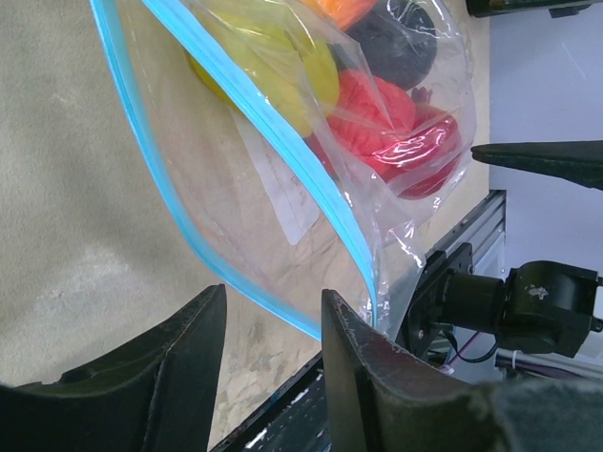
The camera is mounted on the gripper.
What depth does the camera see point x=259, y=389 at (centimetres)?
Maybe 26.5 cm.
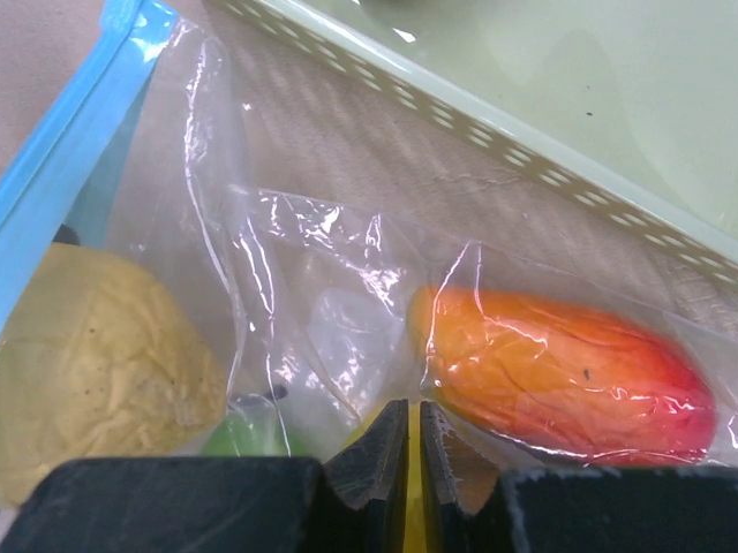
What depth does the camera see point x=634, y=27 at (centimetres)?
Maybe 18.8 cm.
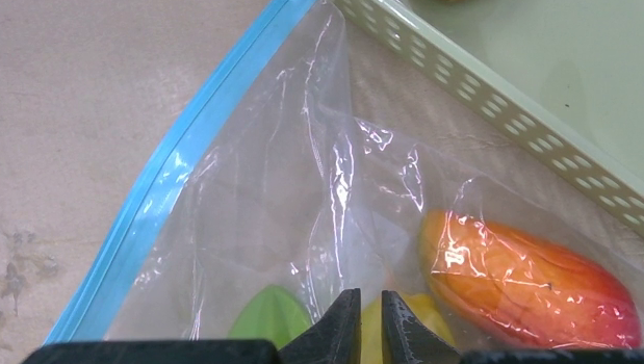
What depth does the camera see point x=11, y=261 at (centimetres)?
Maybe 28.6 cm.
